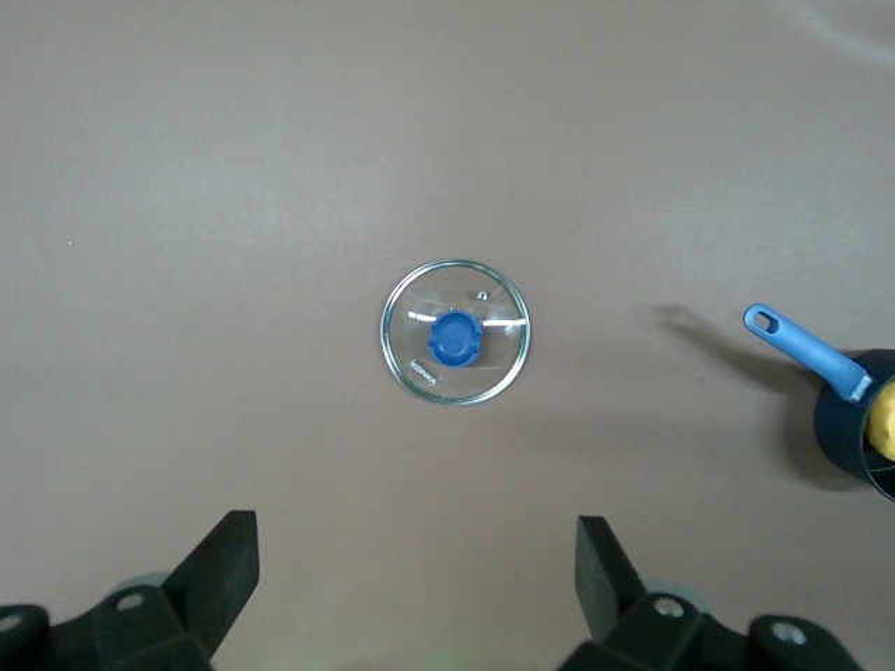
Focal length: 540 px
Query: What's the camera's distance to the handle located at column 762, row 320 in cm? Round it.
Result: 57 cm
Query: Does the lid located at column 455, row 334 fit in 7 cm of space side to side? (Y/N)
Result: N
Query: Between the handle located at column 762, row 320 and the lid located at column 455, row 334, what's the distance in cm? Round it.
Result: 33 cm
